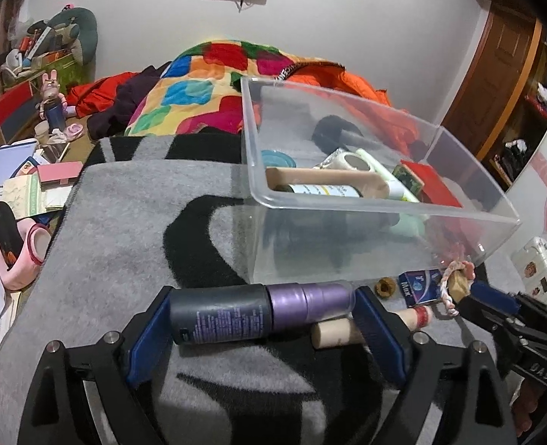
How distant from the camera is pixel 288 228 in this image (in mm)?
90

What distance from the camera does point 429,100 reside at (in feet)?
5.464

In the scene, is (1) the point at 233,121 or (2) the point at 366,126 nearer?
(2) the point at 366,126

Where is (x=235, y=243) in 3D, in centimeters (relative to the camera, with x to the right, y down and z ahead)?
(-2.4, 1.3, 14.7)

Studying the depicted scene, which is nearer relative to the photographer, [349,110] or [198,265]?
[198,265]

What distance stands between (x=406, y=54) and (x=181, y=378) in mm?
2217

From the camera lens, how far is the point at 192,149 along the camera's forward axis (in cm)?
21.4

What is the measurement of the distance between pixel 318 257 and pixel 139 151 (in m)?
0.196

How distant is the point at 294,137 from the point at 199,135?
101 mm

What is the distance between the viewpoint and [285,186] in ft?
0.443

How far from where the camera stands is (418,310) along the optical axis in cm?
11.9

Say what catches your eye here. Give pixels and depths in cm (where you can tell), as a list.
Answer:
- grey blanket [114, 224]: 13.4 cm
- spray bottle [259, 315]: 9.4 cm
- clear bin [381, 208]

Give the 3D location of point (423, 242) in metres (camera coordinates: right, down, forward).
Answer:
(0.088, 0.011, 0.116)

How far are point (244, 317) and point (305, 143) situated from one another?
0.190 metres

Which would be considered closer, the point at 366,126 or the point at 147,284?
the point at 147,284

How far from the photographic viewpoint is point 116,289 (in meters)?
0.107

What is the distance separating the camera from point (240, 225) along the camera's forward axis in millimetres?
157

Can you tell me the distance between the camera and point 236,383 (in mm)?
90
